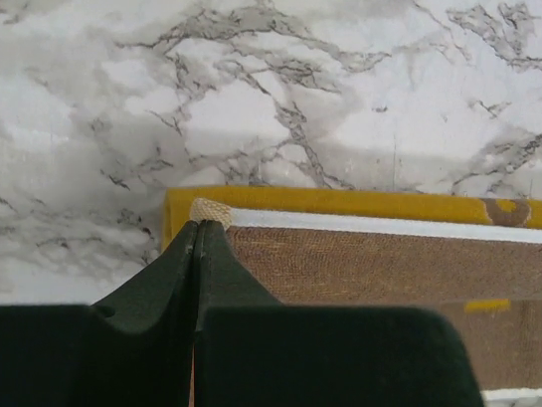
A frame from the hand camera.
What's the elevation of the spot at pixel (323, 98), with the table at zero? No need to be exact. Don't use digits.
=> zero centimetres
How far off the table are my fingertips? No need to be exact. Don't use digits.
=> eight centimetres
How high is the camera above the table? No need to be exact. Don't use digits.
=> twenty-two centimetres
